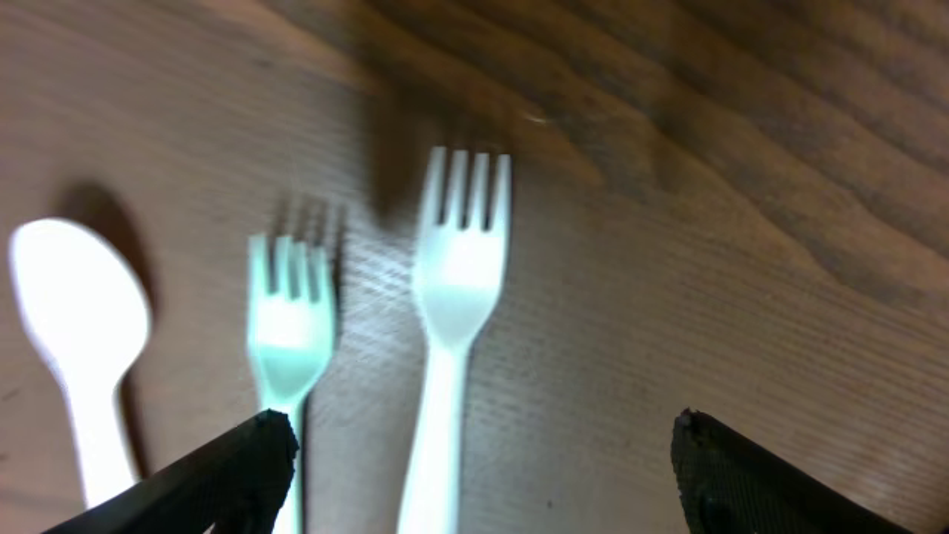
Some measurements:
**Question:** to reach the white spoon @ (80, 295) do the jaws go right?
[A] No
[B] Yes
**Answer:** A

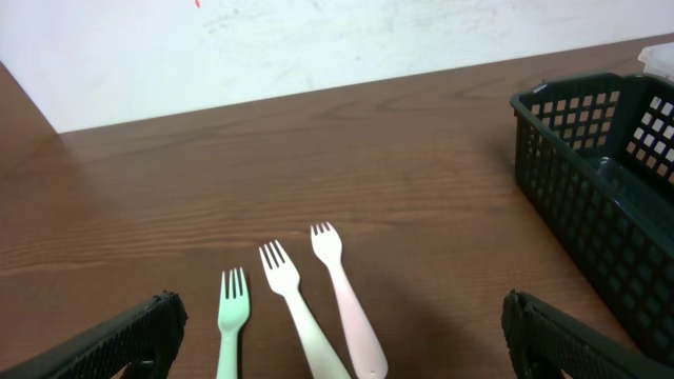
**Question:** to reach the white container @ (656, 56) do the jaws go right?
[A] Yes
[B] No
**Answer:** A

